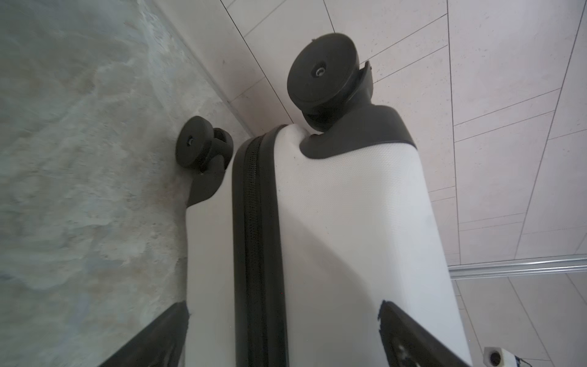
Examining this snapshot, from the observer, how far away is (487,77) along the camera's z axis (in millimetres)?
330

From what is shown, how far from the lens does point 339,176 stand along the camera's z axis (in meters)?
0.140

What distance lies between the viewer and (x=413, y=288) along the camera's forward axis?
117mm

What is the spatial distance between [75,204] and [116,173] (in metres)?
0.039

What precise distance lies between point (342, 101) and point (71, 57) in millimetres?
242

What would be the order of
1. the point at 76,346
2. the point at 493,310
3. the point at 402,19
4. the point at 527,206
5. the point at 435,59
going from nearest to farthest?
the point at 76,346
the point at 402,19
the point at 435,59
the point at 527,206
the point at 493,310

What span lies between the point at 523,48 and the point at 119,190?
0.544 metres

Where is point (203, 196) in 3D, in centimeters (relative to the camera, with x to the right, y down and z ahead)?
(-7.8, 0.2, 20.0)

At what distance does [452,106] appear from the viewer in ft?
1.208

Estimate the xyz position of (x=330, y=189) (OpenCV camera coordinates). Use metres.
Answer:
(0.032, -0.003, 0.141)

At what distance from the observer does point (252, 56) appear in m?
0.352

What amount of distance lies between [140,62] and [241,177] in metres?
0.199

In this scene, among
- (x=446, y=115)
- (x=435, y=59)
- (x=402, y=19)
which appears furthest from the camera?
(x=446, y=115)

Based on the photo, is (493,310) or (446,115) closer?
(446,115)

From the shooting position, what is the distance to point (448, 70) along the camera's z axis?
13.07 inches

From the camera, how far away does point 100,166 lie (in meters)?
0.180

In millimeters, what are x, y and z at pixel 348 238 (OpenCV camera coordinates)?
(40, 26, 129)

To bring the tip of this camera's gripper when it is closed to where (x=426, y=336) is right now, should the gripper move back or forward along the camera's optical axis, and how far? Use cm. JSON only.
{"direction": "back", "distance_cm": 2.4}

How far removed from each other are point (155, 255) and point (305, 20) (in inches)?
14.02

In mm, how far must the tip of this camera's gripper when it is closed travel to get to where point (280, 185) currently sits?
82

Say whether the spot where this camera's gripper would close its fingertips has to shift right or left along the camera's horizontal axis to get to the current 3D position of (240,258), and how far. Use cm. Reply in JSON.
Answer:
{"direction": "left", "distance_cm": 3.2}

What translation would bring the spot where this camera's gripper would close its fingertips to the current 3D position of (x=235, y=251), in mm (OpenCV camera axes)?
(-37, -10, 65)

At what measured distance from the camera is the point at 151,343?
2.66 inches

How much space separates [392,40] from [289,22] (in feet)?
0.526

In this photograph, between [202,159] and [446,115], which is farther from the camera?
[446,115]

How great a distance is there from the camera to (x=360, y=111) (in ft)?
0.497
